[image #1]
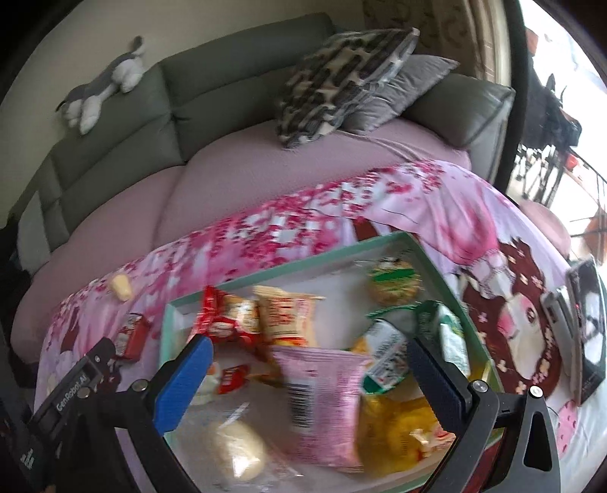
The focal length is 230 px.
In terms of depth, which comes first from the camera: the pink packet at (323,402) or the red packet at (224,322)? pink packet
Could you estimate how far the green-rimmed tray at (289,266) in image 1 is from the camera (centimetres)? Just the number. 24.7
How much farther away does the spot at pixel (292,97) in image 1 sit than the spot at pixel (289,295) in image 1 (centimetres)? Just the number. 23.3
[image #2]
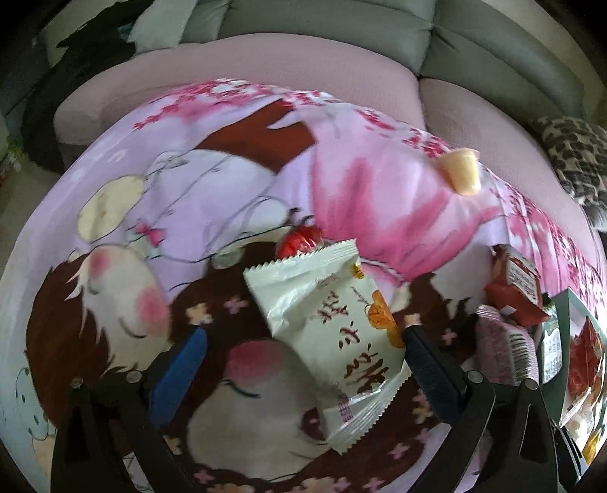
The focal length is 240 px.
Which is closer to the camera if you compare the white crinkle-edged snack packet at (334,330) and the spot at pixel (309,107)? white crinkle-edged snack packet at (334,330)
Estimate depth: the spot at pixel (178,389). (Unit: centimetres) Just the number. 6.8
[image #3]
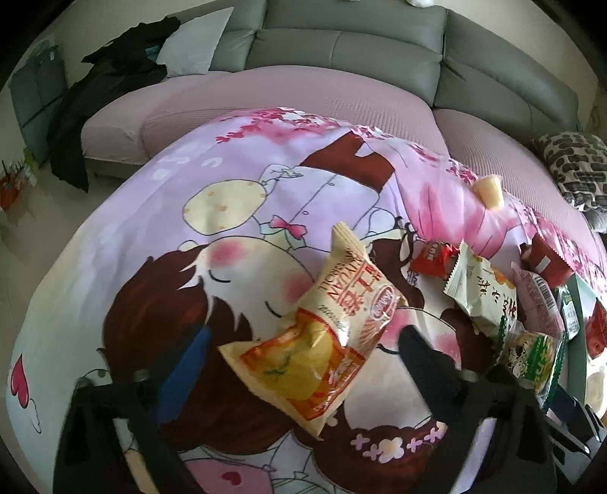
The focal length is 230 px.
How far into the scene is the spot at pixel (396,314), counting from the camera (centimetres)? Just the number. 14.1
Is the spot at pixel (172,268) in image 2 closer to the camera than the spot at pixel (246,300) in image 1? yes
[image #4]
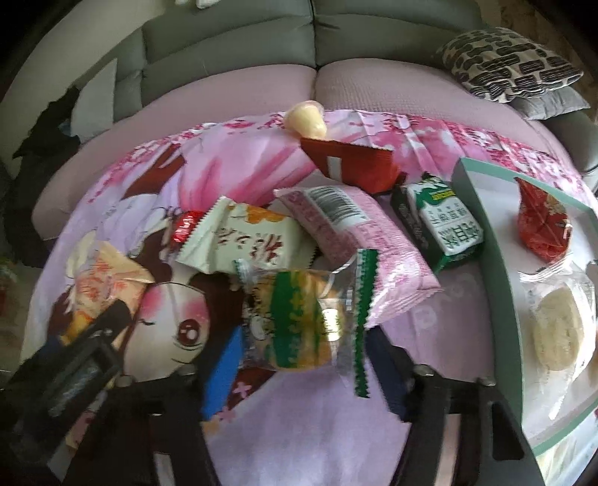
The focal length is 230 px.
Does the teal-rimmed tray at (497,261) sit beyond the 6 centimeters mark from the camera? yes
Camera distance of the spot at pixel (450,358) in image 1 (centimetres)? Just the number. 12.9
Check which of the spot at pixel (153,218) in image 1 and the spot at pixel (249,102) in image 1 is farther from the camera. spot at pixel (249,102) in image 1
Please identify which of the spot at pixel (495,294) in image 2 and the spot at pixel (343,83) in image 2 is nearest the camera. spot at pixel (495,294) in image 2
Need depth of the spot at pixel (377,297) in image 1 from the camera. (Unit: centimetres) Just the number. 22.5
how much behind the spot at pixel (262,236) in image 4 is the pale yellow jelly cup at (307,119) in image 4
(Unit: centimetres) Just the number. 7.0
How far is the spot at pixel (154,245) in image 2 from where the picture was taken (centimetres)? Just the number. 12.1
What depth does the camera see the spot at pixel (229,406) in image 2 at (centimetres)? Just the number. 9.2
